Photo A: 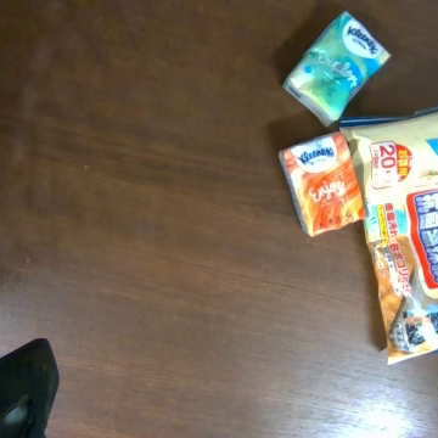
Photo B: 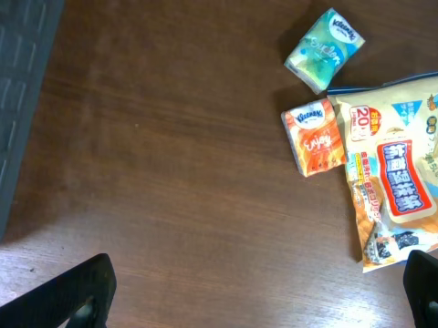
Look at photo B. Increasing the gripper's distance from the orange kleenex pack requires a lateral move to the left.
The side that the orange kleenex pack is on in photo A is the right.
